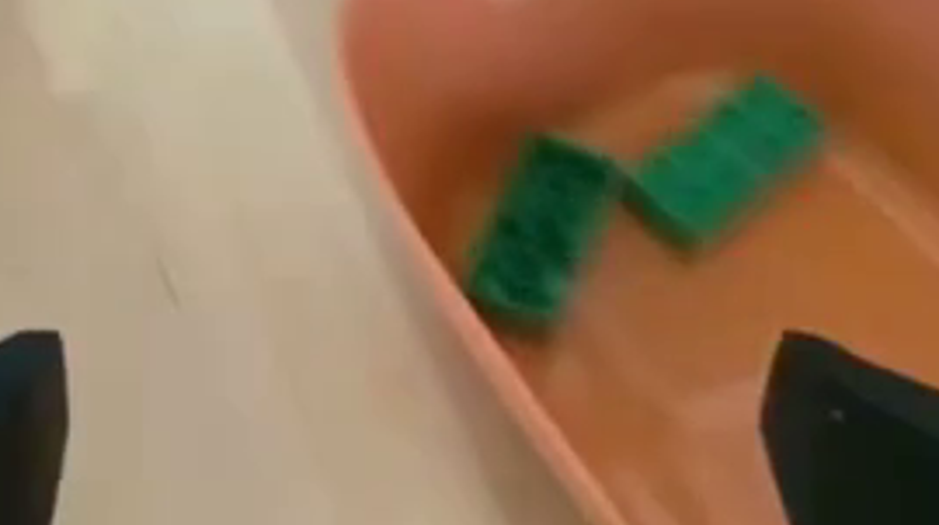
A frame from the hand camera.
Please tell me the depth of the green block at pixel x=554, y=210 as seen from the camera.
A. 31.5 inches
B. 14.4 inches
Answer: B
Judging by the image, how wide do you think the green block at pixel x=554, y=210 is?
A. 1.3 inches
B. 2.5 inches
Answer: A
